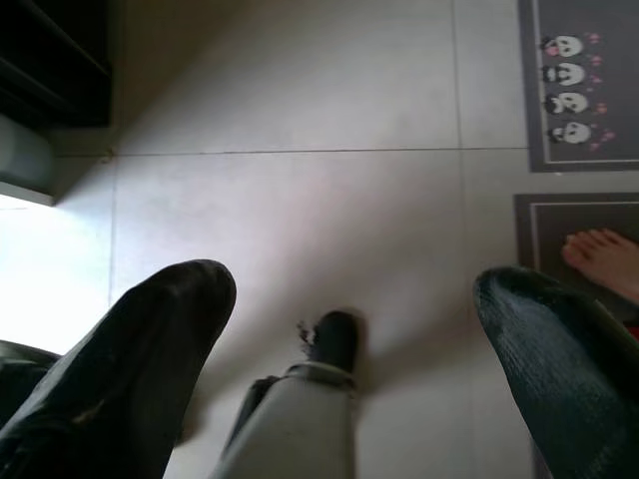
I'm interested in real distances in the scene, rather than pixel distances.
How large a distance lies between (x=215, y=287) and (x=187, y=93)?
714 millimetres

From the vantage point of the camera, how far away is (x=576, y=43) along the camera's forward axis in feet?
2.30

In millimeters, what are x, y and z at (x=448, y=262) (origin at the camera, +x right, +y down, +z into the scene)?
(213, 44, 669)

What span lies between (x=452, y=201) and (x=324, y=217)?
8.55 inches

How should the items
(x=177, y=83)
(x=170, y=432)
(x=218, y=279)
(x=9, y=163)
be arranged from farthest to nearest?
(x=177, y=83) → (x=9, y=163) → (x=218, y=279) → (x=170, y=432)

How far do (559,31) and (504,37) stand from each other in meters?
0.10

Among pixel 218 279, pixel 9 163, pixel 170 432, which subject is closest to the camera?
pixel 170 432

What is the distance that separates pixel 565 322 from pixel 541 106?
749 mm

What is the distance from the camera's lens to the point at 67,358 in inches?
2.37

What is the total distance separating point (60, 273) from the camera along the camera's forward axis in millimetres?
685

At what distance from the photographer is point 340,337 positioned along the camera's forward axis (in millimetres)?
625

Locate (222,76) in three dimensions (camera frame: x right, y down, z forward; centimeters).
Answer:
(-17.9, -29.1, 73.1)

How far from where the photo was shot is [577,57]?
69.7 centimetres

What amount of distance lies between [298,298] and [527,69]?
0.56 m

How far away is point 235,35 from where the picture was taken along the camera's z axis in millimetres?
763

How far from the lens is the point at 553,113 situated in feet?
2.26

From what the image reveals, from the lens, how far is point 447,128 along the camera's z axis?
69.1 cm

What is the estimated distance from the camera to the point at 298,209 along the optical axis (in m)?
0.68

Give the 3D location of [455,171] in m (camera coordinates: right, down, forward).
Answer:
(0.229, -0.111, 0.684)

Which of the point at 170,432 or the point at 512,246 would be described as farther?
the point at 512,246

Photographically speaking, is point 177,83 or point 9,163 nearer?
point 9,163

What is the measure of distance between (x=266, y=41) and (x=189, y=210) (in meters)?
0.35
